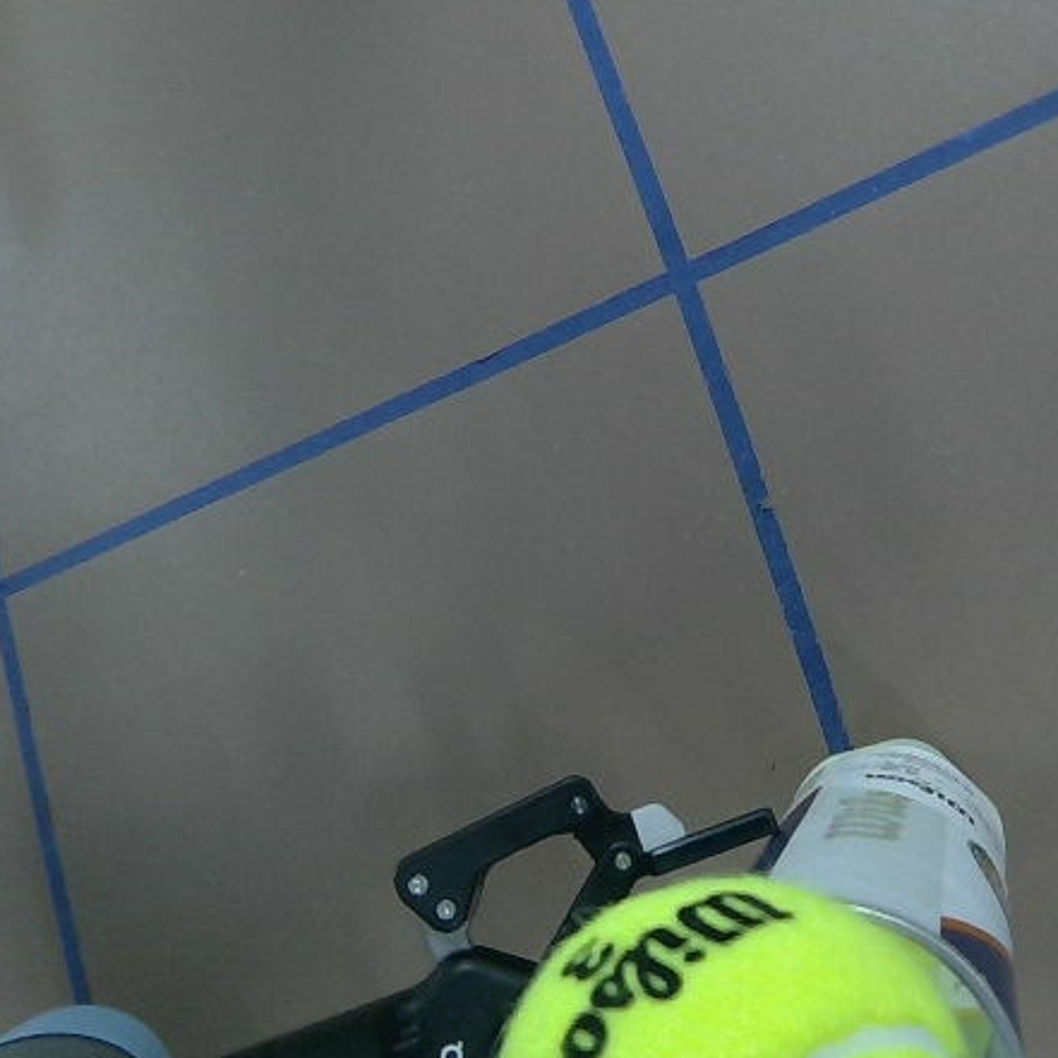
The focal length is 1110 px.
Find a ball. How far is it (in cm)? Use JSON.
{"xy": [742, 994], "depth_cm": 12.9}
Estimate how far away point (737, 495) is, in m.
0.452
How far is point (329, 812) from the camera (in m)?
0.507
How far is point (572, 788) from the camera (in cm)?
31.9
